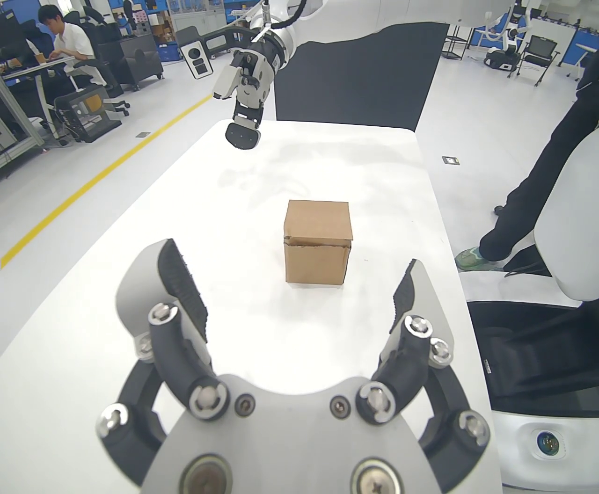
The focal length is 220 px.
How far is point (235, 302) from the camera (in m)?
0.297
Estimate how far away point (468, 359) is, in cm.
23.4
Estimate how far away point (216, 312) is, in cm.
28.7
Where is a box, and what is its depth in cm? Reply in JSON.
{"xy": [317, 228], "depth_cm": 25.9}
